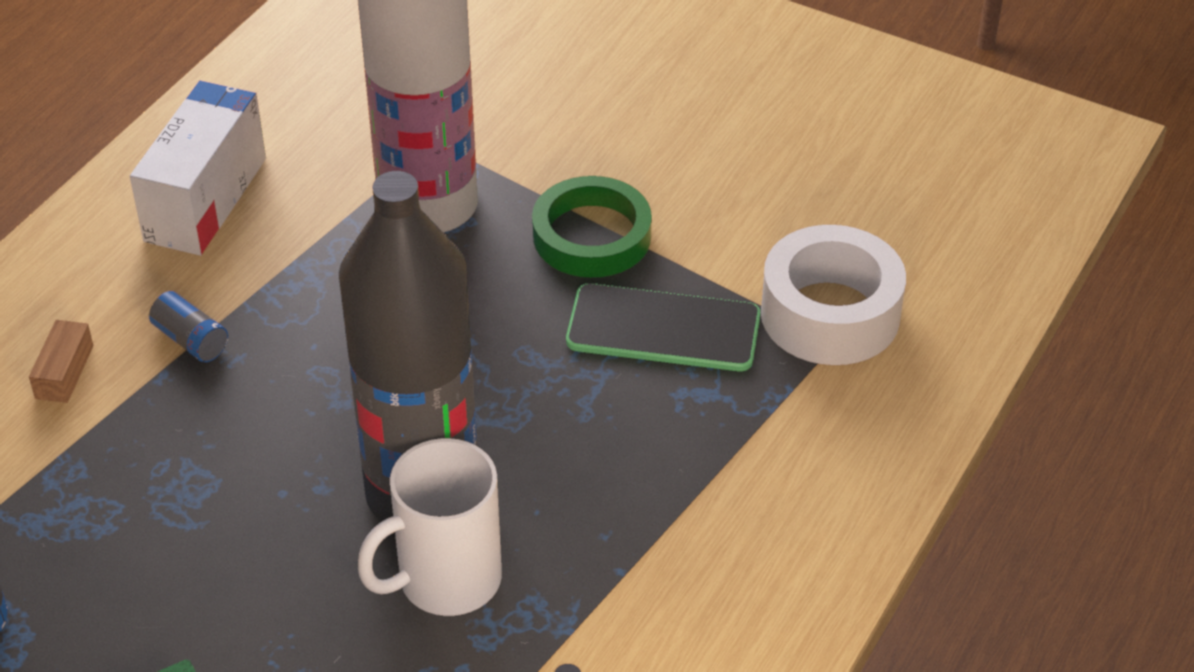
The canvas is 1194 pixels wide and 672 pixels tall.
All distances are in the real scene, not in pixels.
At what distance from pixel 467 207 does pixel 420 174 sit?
0.230 feet

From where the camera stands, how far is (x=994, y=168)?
6.142ft

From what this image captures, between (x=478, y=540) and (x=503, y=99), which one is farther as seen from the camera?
(x=503, y=99)

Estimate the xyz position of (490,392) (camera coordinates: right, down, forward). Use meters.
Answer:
(-0.086, 0.045, 1.681)

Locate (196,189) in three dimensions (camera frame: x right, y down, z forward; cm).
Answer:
(-33.4, -12.3, 175.0)

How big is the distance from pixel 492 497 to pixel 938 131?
25.85 inches

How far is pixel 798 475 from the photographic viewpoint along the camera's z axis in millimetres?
1623

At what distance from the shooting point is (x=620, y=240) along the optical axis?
1770 millimetres

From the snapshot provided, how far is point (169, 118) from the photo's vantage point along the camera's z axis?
6.293 feet

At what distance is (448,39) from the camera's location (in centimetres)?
167.2

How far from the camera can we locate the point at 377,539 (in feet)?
4.799

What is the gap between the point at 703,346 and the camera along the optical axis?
170.5cm

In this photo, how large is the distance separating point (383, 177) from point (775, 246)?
1.458 feet

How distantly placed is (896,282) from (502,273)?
0.332m

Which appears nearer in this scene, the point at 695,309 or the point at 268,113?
the point at 695,309

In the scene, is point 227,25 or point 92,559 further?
point 227,25

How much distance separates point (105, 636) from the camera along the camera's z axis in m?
1.515
